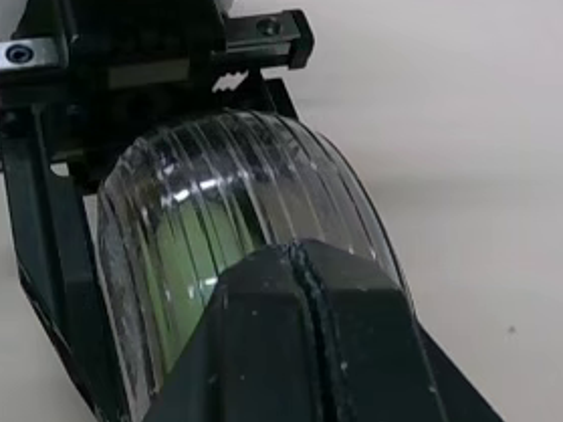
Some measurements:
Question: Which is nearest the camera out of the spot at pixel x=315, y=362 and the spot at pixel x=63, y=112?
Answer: The spot at pixel x=315, y=362.

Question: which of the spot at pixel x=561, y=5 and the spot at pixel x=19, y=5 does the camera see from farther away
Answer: The spot at pixel x=561, y=5.

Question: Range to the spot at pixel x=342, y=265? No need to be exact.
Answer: About 8 cm.

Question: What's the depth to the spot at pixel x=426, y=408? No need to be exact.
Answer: About 6 cm.

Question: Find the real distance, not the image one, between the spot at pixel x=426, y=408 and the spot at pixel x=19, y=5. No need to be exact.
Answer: About 14 cm.

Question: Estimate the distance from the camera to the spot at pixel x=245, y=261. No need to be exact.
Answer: About 9 cm.

